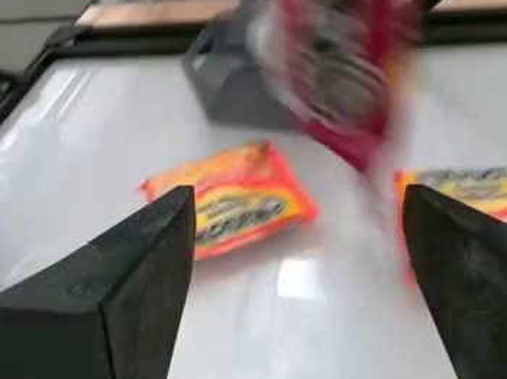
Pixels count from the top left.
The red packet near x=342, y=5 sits 5 centimeters from the gripper's fingertips.
